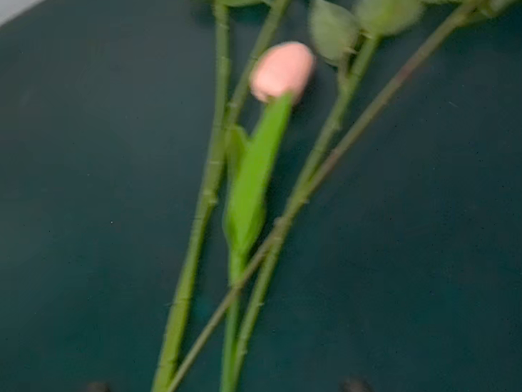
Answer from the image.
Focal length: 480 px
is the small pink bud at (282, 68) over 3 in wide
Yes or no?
No

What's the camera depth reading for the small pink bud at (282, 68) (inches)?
13.5

